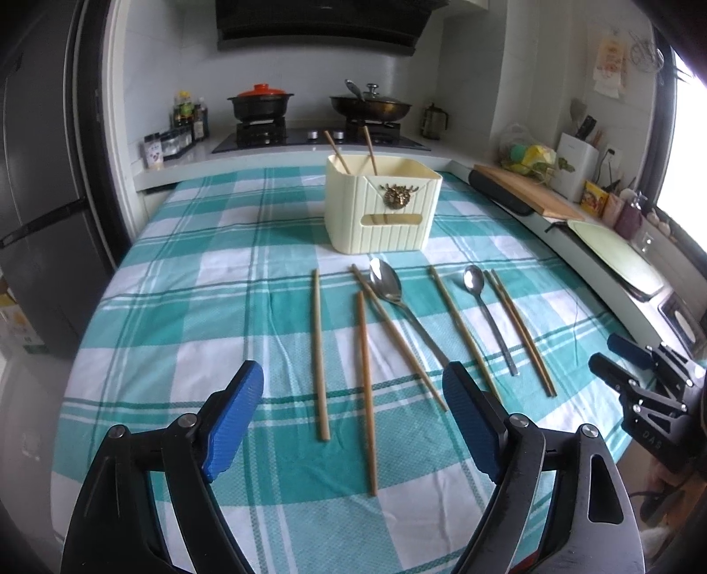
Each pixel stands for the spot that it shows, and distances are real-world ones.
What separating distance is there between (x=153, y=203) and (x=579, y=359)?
1084 millimetres

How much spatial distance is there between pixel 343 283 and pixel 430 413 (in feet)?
0.655

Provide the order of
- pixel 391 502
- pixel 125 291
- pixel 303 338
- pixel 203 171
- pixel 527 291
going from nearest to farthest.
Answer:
pixel 391 502 → pixel 303 338 → pixel 125 291 → pixel 527 291 → pixel 203 171

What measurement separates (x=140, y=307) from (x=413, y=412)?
0.361 metres

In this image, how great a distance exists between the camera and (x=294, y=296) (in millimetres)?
335

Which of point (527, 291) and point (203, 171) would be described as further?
point (203, 171)

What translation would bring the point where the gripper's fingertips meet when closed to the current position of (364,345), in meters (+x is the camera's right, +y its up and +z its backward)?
(0.014, -0.020, -0.149)

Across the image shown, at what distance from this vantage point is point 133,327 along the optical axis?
0.870 feet

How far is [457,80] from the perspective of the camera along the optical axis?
3.014 feet

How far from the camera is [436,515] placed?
0.503 feet

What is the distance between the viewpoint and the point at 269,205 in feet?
1.736

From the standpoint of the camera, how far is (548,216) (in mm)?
499

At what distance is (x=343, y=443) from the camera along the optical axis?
0.204 metres

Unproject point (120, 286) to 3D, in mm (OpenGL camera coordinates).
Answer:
(-360, 9, -314)

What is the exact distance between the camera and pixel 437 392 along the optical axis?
0.796 ft

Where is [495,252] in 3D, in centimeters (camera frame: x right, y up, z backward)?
(27.5, 7.6, -46.5)

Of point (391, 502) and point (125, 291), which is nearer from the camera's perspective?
point (391, 502)

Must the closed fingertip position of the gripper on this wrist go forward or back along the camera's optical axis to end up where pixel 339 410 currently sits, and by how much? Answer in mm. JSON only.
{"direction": "forward", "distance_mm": 97}

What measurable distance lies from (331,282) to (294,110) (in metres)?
1.123

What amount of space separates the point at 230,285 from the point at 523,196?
66.6cm

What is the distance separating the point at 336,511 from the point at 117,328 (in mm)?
335

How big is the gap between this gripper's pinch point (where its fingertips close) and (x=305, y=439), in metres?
0.121

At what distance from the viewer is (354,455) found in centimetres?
19.6

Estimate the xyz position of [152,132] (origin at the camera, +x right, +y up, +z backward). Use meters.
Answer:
(-0.703, 0.566, -0.645)

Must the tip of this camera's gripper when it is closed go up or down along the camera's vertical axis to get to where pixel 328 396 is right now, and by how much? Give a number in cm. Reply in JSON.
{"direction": "down", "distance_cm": 6.1}

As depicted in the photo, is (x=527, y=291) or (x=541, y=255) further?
(x=541, y=255)

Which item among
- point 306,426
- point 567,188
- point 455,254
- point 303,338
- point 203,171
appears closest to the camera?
point 306,426
